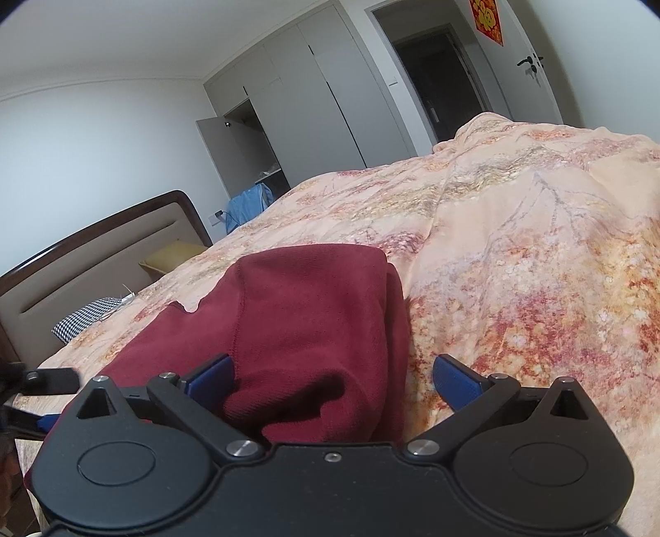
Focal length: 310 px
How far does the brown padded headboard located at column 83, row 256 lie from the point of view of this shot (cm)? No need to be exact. 140 centimeters
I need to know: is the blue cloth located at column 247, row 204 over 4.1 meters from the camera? nope
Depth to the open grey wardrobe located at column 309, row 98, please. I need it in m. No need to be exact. 2.61 meters
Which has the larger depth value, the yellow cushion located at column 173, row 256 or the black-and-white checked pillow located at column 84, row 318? the yellow cushion
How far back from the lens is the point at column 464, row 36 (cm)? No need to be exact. 274 centimeters
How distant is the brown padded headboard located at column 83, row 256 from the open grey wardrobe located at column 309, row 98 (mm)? 2402 millimeters
